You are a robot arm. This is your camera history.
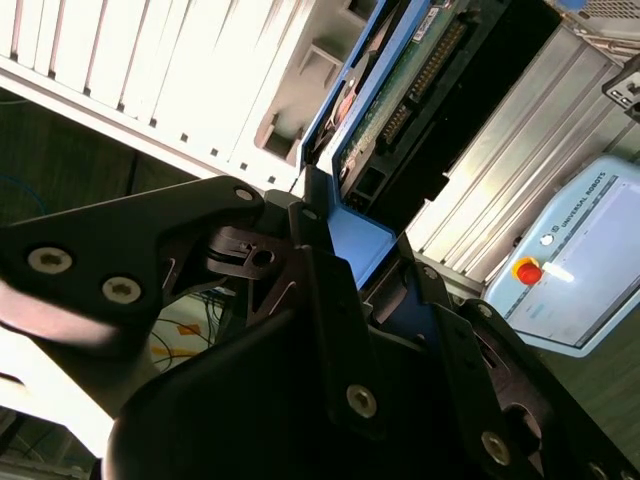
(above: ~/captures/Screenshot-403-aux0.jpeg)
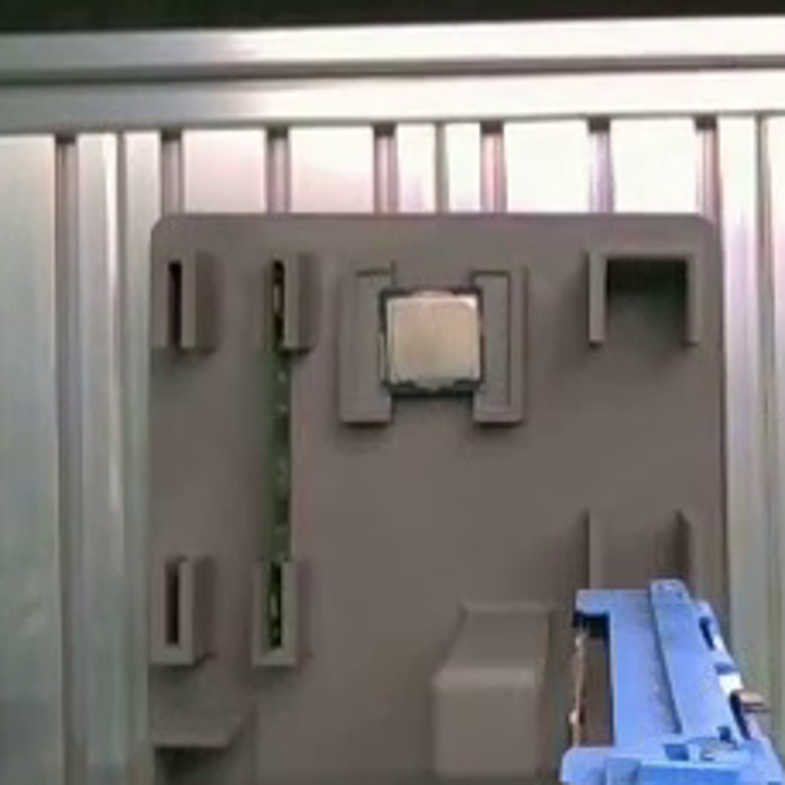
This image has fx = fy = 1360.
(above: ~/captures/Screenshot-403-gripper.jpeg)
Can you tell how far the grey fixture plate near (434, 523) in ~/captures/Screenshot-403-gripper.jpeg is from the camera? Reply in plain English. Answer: Looks like 19.3 inches.
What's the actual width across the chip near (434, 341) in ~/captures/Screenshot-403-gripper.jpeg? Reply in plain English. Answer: About 1.4 inches, judging by the image.
